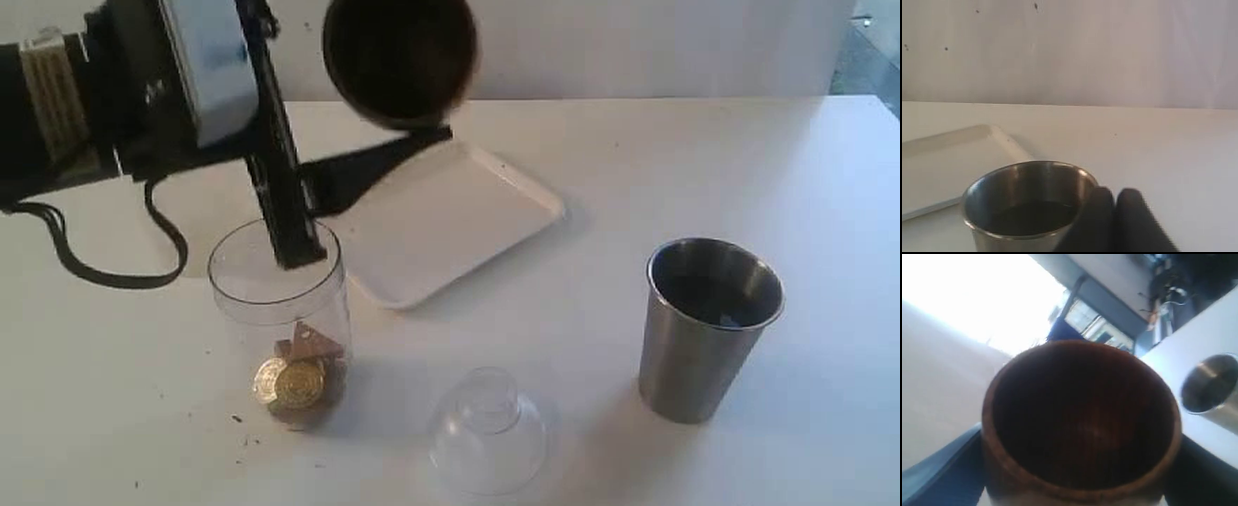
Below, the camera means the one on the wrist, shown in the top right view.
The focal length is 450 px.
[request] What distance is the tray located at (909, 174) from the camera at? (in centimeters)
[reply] 59.3
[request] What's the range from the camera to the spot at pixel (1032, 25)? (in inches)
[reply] 28.7
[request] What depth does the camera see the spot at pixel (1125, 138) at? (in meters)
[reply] 0.648
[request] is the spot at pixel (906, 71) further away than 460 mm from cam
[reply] Yes.
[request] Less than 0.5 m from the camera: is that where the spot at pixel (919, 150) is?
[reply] No.
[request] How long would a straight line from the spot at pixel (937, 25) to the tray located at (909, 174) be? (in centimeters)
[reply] 28.6
